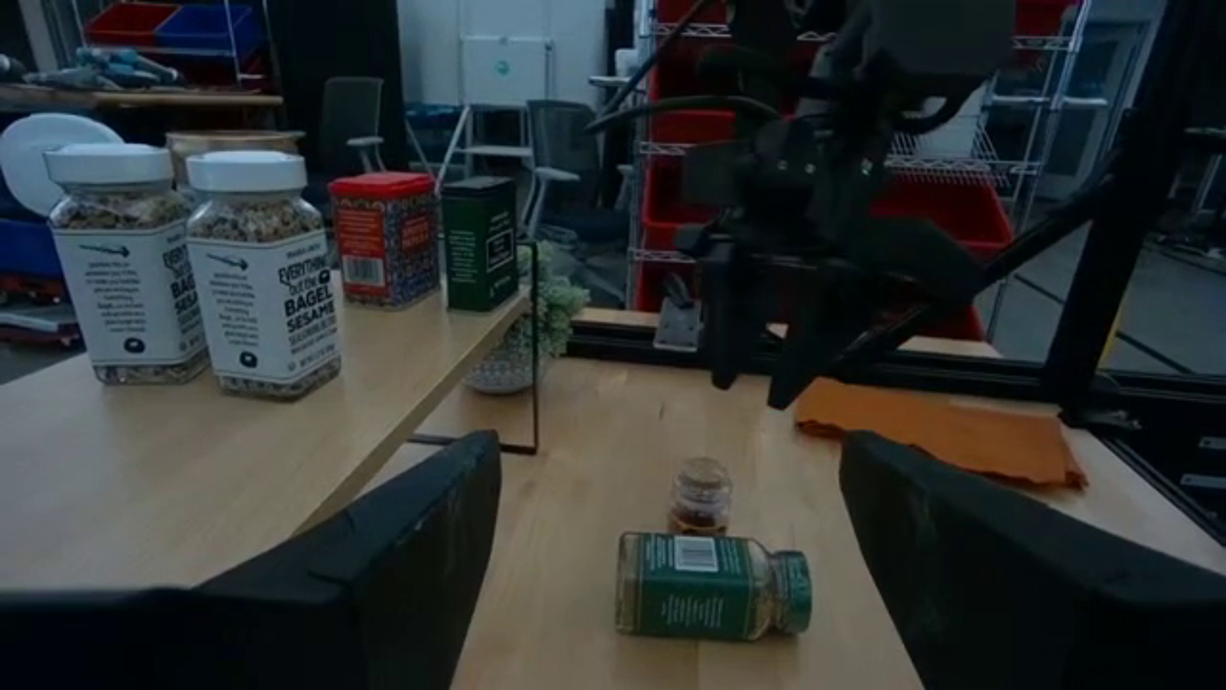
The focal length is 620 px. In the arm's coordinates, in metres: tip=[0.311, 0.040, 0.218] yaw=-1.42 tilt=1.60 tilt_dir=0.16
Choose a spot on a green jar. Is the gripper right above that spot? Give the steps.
Green jar: at (713, 587)
Spot straight below the gripper: below the image
Offset right in the image ≈ 0.049 m
Offset up in the image ≈ 0.179 m
Image right, in the arm's axes = (cos(yaw), sin(yaw)) = (cos(-1.42), sin(-1.42)) = (0.150, -0.989)
Image up, in the arm's axes = (-sin(yaw), cos(yaw)) = (0.989, 0.150)
Move = offset right * image right + offset up * image up = 0.049 * (0.150, -0.989) + 0.179 * (0.989, 0.150) = (0.184, -0.022) m
Goal = tip + move = (0.311, 0.040) + (0.184, -0.022) = (0.495, 0.018) m
Length of the move = sqrt(0.184^2 + (-0.022)^2) = 0.185 m
Lined up (within 0.02 m)? 0.185 >= 0.02, so no
